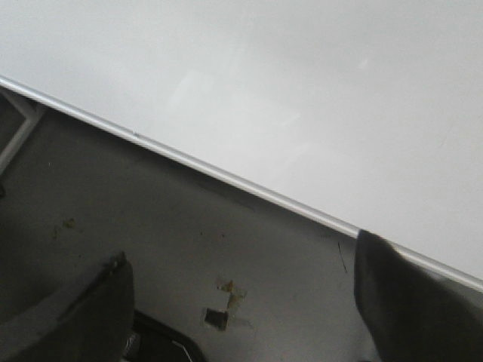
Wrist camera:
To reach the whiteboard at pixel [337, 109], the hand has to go right.
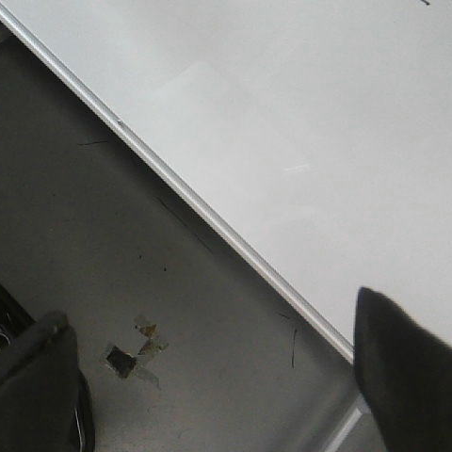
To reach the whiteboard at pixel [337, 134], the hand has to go right.
